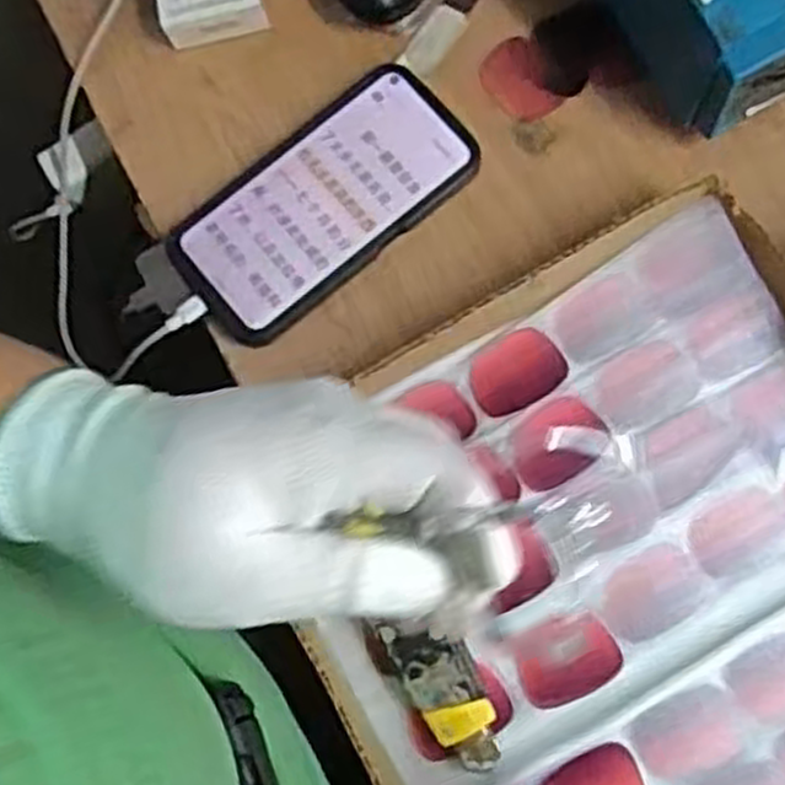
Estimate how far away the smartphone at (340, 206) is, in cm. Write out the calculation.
Opposite edges: (204, 309), (451, 111)
Real span across the line of sight ≈ 16.9 cm
Span in the image = √((451 − 204)² + (309 − 111)²) = 317 px
Focal length ≈ 980 px
Depth = focal length × real span ÷ span in the image = 980 × 16.9 ÷ 317 = 52.2 cm
